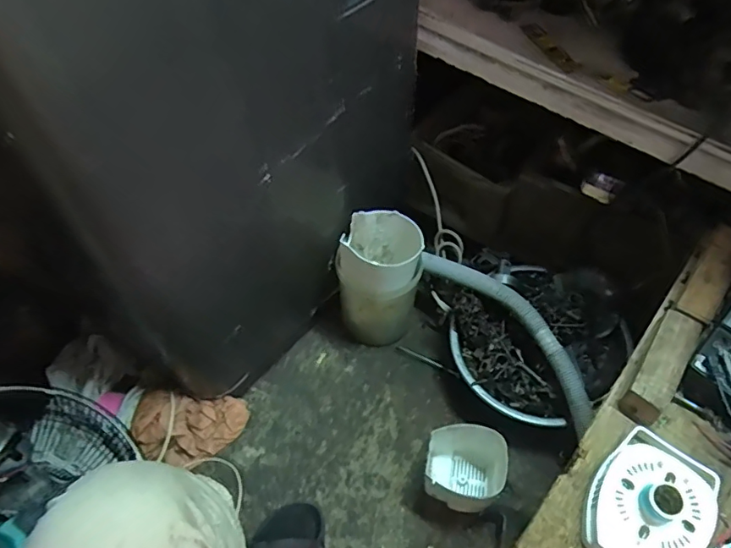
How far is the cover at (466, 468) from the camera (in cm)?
79.5
